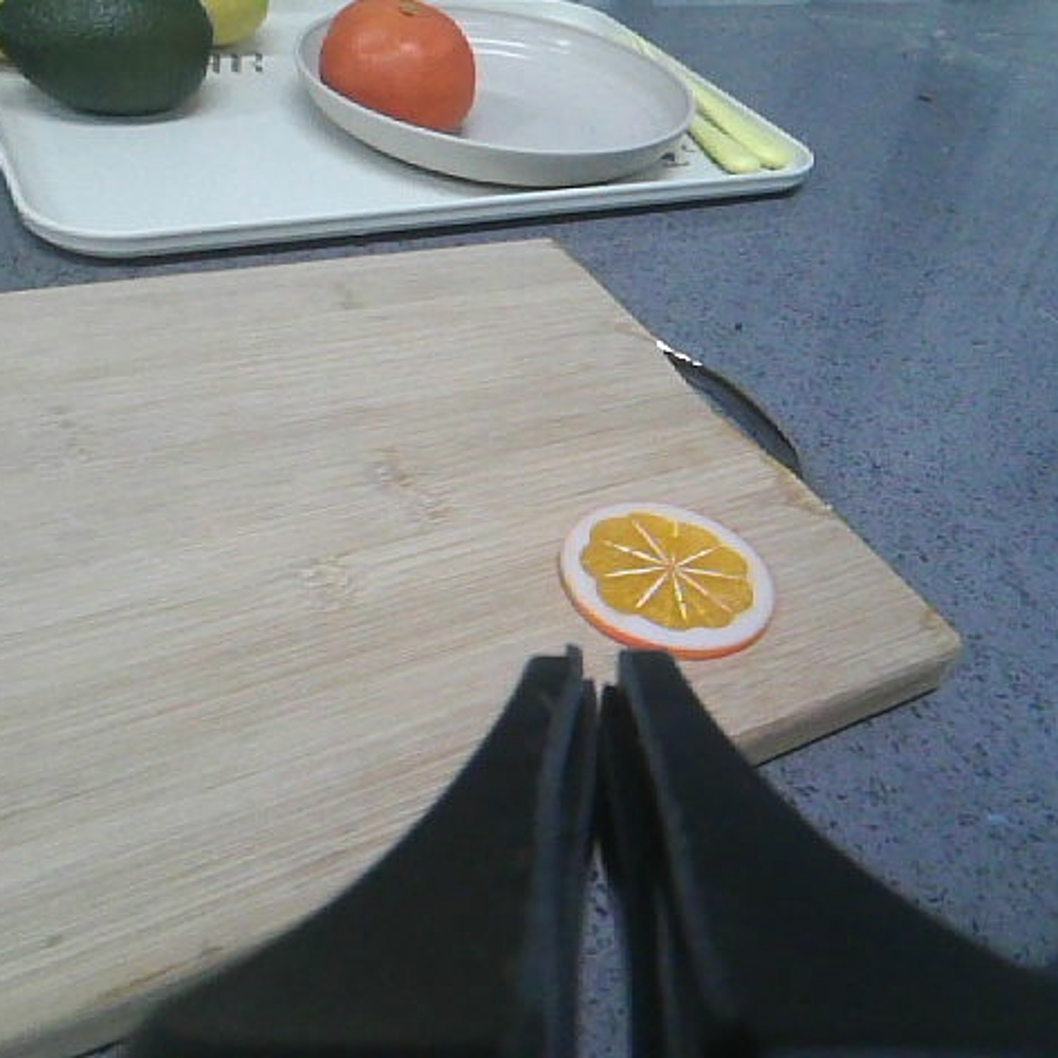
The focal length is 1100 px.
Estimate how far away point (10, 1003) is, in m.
0.189
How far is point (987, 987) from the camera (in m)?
0.063
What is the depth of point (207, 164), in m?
0.477
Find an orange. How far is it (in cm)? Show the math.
Pixel: (400, 59)
Edges: (329, 33), (473, 81)
Span in the image = sqrt((473 - 329)^2 + (81 - 33)^2) = 152 px
True span: about 6.7 cm
Distance = focal length * true span / span in the image = 1100 * 6.7 / 152 = 48.5 cm
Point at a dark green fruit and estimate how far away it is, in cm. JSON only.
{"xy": [110, 48], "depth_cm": 46.4}
